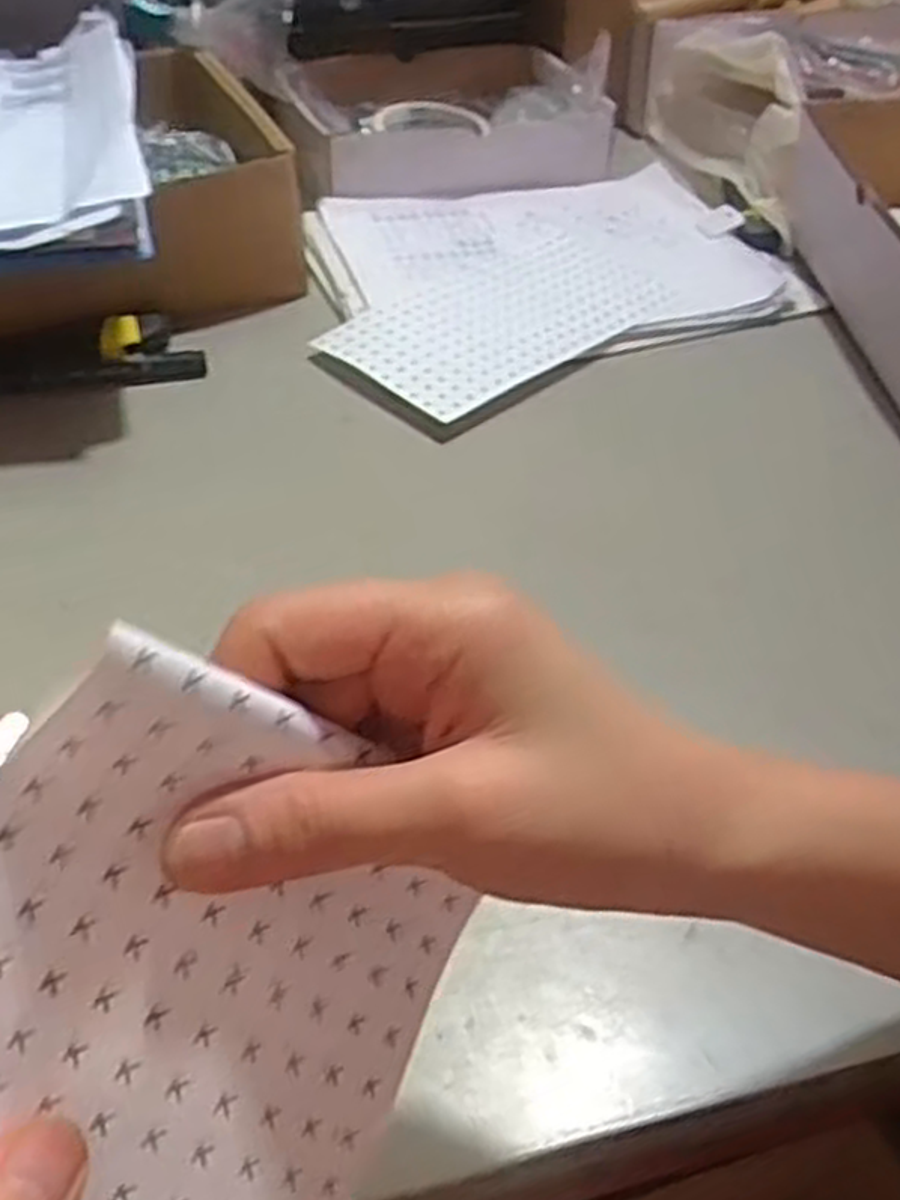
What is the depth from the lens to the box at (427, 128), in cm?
92.2
